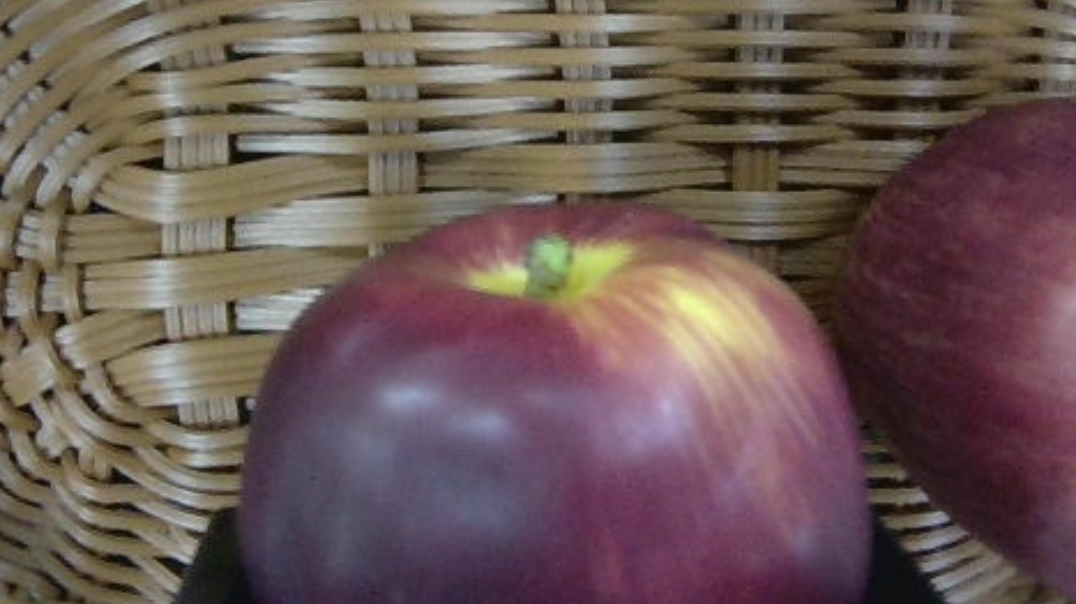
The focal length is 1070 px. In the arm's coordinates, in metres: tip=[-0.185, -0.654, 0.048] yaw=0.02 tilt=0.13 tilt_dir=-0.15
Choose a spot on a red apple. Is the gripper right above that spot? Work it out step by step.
Red apple: pixel (556, 473)
Where the gripper would land: (493, 440)
Error right in the image ≈ -0.005 m (as if seen from straight overhead; perspective puts the point's pixel right of the landing spot)
Error up in the image ≈ 0.028 m (as if seen from straight overhead; perspective puts the point's pixel below the landing spot)
Image right, in the arm's axes = (cos(yaw), sin(yaw)) = (cos(0.02), sin(0.02)) = (1.000, 0.020)
Image up, in the arm's axes = (-sin(yaw), cos(yaw)) = (-0.020, 1.000)
Move = error right × image right + error up × image up = -0.005 × (1.000, 0.020) + 0.028 × (-0.020, 1.000) = (-0.006, 0.028) m
Target = tip + move = (-0.185, -0.654) + (-0.006, 0.028) = (-0.191, -0.626) m
Distance to move = √((-0.006)² + 0.028²) = 0.029 m
Lined up (within 0.02 m)? 0.029 ≥ 0.02, so no
